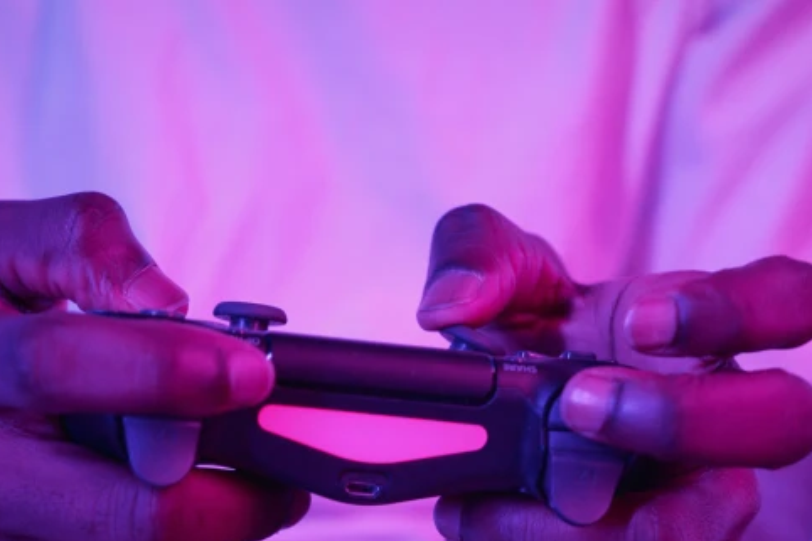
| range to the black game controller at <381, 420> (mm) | 301 |
